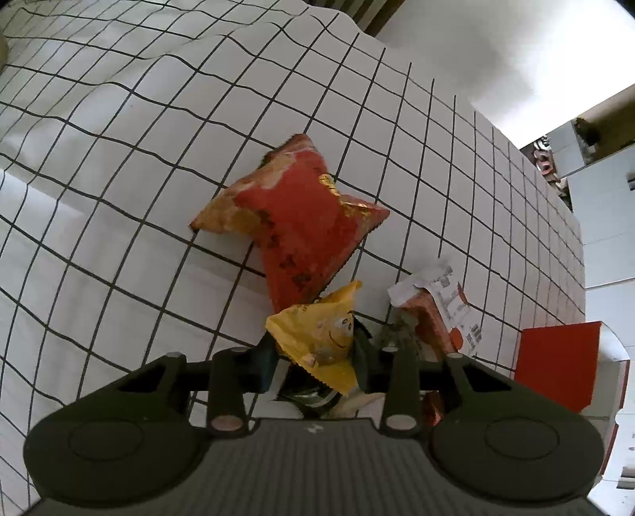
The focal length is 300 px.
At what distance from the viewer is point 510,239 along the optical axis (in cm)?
29.7

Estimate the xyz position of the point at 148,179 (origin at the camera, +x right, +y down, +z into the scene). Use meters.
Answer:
(-0.113, -0.058, 0.174)

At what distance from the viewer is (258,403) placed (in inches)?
6.89

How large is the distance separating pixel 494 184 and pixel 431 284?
0.202 m

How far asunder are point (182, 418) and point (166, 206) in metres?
0.155

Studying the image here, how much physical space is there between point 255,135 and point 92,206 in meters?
0.131

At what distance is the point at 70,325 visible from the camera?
139 mm

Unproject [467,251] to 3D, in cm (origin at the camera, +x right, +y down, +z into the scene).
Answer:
(15.0, -1.3, 26.3)

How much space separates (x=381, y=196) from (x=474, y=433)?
0.209m

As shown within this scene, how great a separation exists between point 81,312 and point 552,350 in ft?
1.351

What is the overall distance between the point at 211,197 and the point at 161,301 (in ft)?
0.251

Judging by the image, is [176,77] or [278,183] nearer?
[278,183]

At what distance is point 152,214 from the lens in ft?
0.566

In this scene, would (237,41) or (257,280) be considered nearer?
(257,280)

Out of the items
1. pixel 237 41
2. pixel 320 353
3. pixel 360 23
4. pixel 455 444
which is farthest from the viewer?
pixel 360 23

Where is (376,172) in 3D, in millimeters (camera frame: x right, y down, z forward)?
(52, -79, 240)

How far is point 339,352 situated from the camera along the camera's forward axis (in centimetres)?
13.5

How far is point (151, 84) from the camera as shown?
18.1cm

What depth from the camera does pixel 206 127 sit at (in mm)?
196

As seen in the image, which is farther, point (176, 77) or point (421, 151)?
point (421, 151)

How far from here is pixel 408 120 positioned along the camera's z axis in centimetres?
26.9

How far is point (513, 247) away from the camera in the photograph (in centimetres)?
29.7

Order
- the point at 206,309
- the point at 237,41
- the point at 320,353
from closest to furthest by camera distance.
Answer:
the point at 320,353
the point at 206,309
the point at 237,41
